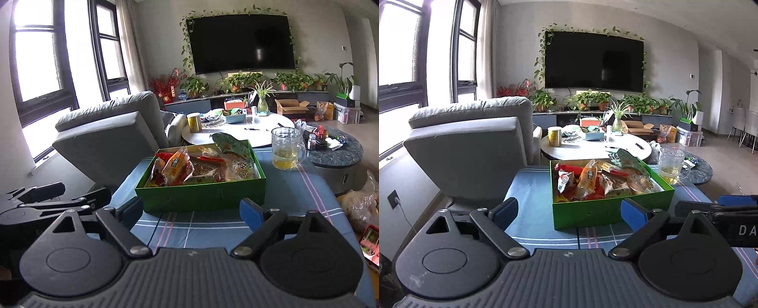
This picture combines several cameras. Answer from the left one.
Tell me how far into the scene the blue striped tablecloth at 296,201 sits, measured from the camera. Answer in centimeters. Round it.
33 cm
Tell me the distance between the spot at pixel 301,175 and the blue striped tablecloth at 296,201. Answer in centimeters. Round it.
11 cm
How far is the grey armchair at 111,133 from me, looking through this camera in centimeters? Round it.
66 cm
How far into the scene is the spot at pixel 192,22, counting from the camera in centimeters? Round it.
204 cm
